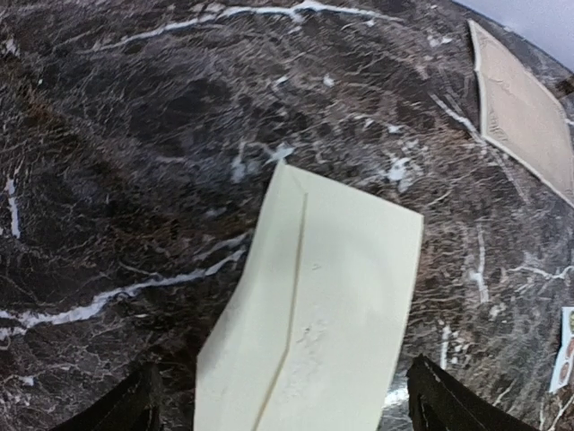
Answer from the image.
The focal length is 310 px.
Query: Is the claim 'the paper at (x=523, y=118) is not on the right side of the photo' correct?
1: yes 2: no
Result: 2
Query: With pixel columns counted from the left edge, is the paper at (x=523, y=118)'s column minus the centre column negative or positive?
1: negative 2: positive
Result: 2
